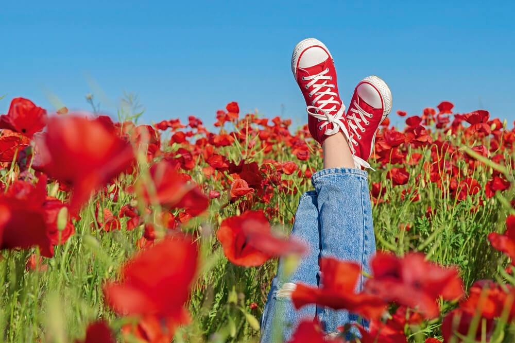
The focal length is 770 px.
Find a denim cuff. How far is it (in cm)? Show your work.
Location: (339, 172)
Opposite edges: (312, 174), (365, 171)
Span in pixels = √((365 − 312)² + (174 − 171)²) = 53 px
Actual span ≈ 10.3 cm
Distance = focal length × actual span / span in pixels = 770 × 10.3 / 53 = 149.6 cm
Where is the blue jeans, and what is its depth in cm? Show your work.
Location: (324, 237)
Opposite edges: (282, 341), (358, 169)
Span in pixels = √((358 − 282)² + (341 − 169)²) = 188 px
Actual span ≈ 34.7 cm
Distance = focal length × actual span / span in pixels = 770 × 34.7 / 188 = 142.1 cm
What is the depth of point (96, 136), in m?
0.887
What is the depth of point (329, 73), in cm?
185.3
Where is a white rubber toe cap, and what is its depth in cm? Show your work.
Location: (311, 55)
Opposite edges: (291, 64), (324, 45)
Span in pixels = √((324 − 291)² + (64 − 45)²) = 38 px
Actual span ≈ 9.2 cm
Distance = focal length × actual span / span in pixels = 770 × 9.2 / 38 = 186.4 cm
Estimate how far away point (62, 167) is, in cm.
89.5
